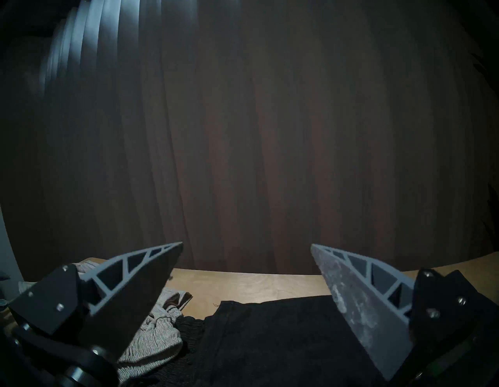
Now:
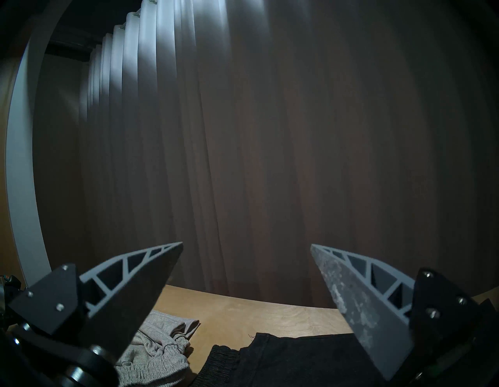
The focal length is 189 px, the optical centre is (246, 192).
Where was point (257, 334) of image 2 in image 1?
[222, 302]
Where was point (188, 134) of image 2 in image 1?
[148, 107]
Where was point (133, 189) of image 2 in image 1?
[90, 169]
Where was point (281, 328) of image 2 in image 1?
[246, 296]
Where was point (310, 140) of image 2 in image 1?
[275, 117]
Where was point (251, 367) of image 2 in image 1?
[216, 335]
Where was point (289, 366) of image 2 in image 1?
[254, 330]
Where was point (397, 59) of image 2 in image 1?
[364, 41]
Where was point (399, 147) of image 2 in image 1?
[360, 126]
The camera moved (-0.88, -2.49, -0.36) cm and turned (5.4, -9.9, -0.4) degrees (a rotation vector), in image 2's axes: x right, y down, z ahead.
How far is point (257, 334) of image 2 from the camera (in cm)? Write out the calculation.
Same point in image 1: (222, 302)
Lens distortion: too large to triangulate
Estimated depth ~ 29.1 cm
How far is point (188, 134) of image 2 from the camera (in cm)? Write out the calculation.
Same point in image 1: (148, 107)
Lens distortion: too large to triangulate
Estimated depth ~ 110.1 cm
